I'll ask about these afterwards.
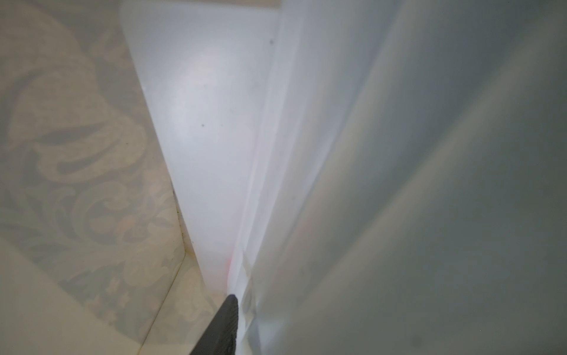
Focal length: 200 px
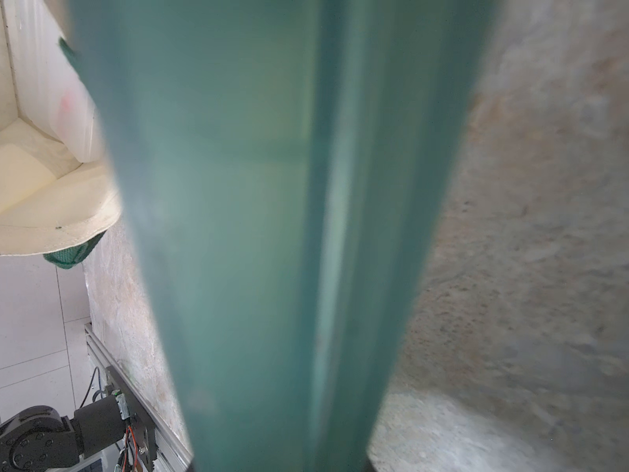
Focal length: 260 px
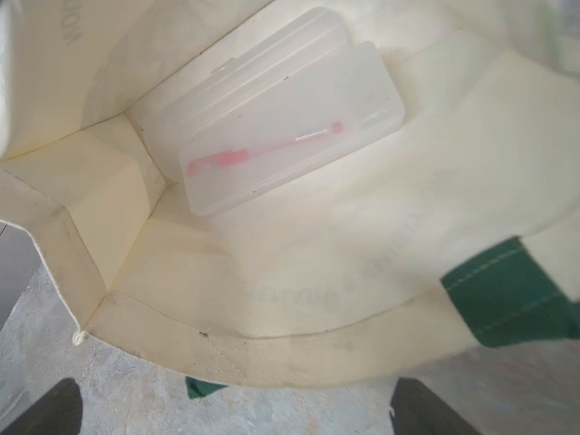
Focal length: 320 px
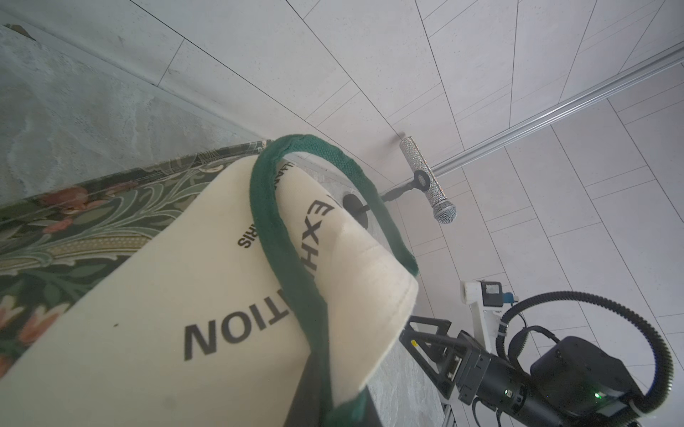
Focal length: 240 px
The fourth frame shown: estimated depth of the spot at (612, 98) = 62.9 centimetres.
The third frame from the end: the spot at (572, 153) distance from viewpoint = 8.1 centimetres.
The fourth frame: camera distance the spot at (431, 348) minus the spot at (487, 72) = -18.6 centimetres.
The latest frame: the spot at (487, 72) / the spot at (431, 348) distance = 52.9 centimetres.
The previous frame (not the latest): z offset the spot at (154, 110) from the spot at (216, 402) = 5.1 centimetres.
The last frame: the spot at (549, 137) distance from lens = 69.7 centimetres.
